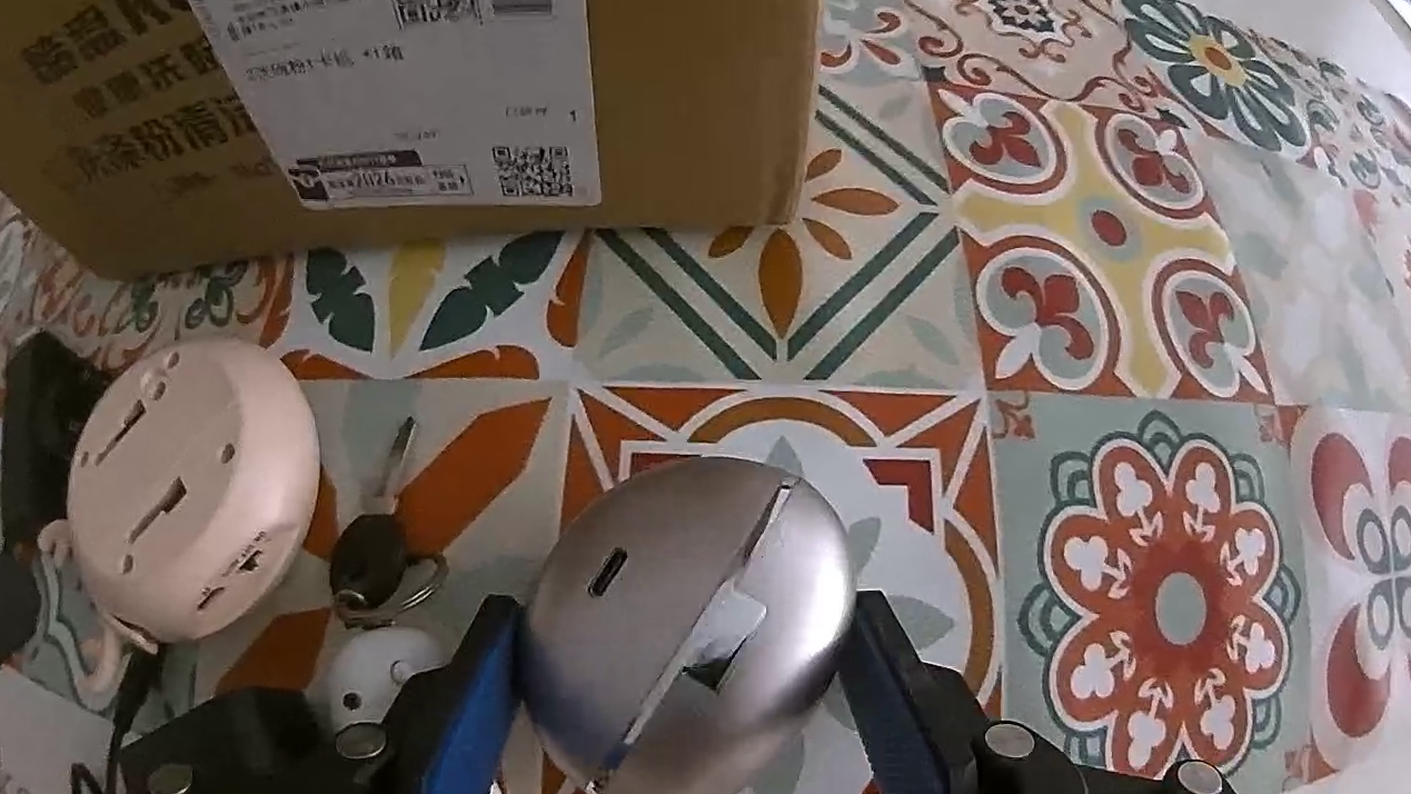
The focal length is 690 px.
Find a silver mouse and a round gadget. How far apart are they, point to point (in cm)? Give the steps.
Silver mouse: at (687, 617), depth ≈ 9.7 cm
Round gadget: at (194, 476), depth ≈ 11.2 cm
Gap in the image plane ≈ 10.0 cm
Depth gap = 11.2 − 9.7 = 1.5 cm
Distance = √(gap in the image plane² + depth gap²) = √(10.0² + 1.5²) = 10.1 cm
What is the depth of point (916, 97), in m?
0.174
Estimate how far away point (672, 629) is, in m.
0.096
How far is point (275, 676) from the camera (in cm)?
13.0
